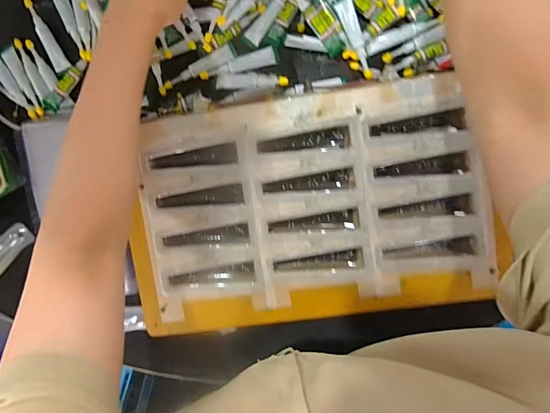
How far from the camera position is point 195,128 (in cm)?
36.8

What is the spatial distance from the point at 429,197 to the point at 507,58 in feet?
0.500

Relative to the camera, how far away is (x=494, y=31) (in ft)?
0.846

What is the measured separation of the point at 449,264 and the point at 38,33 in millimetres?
482

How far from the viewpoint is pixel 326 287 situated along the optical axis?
0.401 meters

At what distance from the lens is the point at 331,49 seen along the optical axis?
0.379 meters

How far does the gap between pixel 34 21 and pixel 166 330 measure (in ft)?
1.156

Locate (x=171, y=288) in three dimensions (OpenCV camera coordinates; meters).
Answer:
(-0.110, 0.086, 0.396)

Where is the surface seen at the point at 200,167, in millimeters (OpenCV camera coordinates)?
(-76, -40, 379)

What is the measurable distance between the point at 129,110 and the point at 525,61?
28.3 cm

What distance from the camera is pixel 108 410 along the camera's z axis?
0.232m

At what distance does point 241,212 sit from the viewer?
1.257 ft

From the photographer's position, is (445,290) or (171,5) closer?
(171,5)

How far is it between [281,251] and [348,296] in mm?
83

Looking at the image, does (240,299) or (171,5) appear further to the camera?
(240,299)

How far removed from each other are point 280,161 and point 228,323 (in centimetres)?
17.8

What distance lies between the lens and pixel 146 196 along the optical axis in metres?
0.378

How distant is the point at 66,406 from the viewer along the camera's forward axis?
0.214m

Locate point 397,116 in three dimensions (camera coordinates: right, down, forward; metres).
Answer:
(0.116, -0.086, 0.374)

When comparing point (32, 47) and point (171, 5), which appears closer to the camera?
point (171, 5)

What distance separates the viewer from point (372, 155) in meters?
0.381
